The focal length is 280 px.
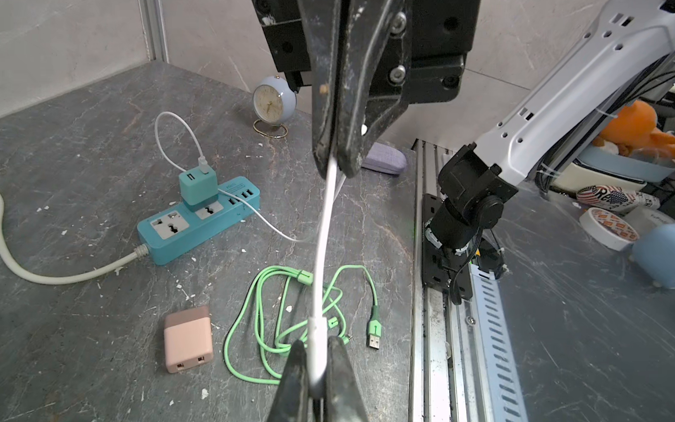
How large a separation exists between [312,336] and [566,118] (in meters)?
0.374

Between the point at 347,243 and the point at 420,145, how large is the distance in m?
0.388

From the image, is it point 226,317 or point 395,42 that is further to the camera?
point 226,317

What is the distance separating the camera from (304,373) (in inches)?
3.09

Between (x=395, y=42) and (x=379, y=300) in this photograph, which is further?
(x=379, y=300)

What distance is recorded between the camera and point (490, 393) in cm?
33.0

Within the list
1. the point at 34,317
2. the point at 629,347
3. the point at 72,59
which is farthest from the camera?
the point at 72,59

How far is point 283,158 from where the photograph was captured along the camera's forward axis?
52.9 centimetres

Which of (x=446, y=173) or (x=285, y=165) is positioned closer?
(x=446, y=173)

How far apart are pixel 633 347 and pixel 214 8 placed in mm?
992

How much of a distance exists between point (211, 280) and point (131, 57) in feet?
2.154

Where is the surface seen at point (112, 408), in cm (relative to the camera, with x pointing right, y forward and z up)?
(-19.4, 23.1, -15.9)

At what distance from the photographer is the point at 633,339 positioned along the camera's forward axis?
17.40 inches

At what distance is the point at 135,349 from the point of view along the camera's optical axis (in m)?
0.262

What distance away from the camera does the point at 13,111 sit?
0.436 meters

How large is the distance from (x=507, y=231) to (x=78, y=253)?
2.175ft

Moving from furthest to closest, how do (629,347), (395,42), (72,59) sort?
1. (72,59)
2. (629,347)
3. (395,42)

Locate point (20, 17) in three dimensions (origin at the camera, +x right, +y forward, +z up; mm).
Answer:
(-549, 428, 314)

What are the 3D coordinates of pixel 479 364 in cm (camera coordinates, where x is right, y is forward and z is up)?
(16.8, 35.1, -17.0)

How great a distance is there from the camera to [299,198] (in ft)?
1.525

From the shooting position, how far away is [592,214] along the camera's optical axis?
0.613 meters

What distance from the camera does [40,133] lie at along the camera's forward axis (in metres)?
0.415

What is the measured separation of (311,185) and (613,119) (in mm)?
642
